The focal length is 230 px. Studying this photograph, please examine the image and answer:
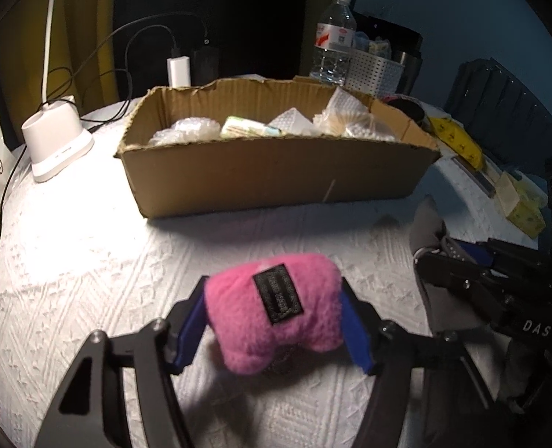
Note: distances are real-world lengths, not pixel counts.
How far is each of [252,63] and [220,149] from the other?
84.4cm

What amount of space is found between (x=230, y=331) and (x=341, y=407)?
80 millimetres

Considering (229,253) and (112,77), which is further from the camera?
(112,77)

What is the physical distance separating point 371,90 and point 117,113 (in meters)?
0.49

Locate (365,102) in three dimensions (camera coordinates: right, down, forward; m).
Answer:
(0.113, -0.154, 0.238)

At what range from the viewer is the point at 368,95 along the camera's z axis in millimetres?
231

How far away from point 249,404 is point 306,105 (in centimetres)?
27.4

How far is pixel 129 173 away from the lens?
0.366 feet

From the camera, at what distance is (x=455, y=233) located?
0.624 feet

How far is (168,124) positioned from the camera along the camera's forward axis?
0.662ft

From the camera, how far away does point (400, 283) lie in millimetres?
147

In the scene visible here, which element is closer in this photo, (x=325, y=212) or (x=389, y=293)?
(x=389, y=293)

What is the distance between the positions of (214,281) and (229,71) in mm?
848

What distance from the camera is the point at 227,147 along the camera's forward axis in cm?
11.5

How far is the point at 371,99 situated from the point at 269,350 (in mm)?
287

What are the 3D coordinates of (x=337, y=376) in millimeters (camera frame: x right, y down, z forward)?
(35, 87, 103)

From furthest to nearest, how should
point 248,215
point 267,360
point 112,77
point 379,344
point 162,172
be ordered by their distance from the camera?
point 112,77 > point 248,215 > point 162,172 > point 267,360 > point 379,344

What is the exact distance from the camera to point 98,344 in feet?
0.18

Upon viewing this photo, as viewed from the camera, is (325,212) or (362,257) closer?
(362,257)

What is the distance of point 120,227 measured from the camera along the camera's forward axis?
0.15 meters

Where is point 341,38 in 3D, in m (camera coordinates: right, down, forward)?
(0.111, -0.307, 0.267)

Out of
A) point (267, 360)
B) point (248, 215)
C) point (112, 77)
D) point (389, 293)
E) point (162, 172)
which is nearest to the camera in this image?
point (267, 360)

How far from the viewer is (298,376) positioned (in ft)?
0.34
